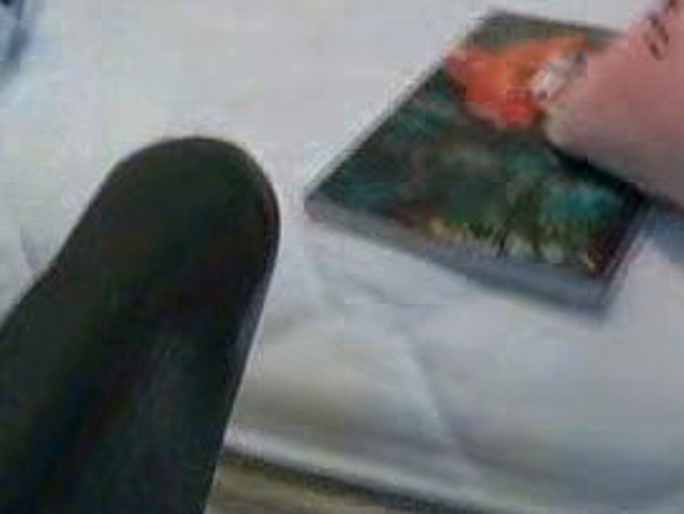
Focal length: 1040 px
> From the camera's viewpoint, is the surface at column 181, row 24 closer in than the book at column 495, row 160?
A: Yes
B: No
B
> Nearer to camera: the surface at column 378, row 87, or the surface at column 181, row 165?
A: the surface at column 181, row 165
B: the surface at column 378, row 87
A
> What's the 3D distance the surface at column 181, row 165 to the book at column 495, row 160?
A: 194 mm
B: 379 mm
B
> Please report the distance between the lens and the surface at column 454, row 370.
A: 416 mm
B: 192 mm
A
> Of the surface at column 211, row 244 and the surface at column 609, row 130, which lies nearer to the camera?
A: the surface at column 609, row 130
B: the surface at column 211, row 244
B
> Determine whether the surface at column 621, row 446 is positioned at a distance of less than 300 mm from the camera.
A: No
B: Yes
A
